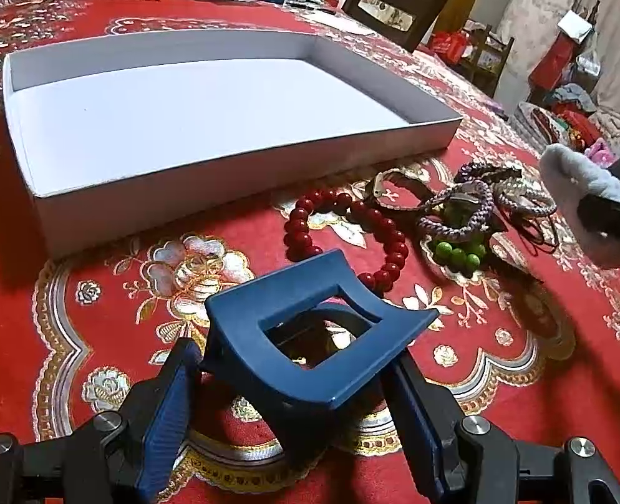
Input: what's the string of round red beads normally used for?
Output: it's normally worn around the wrist as jewelry.
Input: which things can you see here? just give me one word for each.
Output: box, bracelets, tablecloth, clip, gripper, chair
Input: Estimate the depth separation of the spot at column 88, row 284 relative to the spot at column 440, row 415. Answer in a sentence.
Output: The distance from the camera to the spot at column 88, row 284 exceeds that to the spot at column 440, row 415 by 56 mm.
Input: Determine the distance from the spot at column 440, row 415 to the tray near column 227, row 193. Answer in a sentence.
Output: The distance separating the spot at column 440, row 415 and the tray near column 227, row 193 is roughly 142 mm.
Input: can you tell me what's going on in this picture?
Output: a gripper is holding a dark blue plastic piece over a table with a red floral cloth, with an open white box and some beaded and braided bracelets nearby.
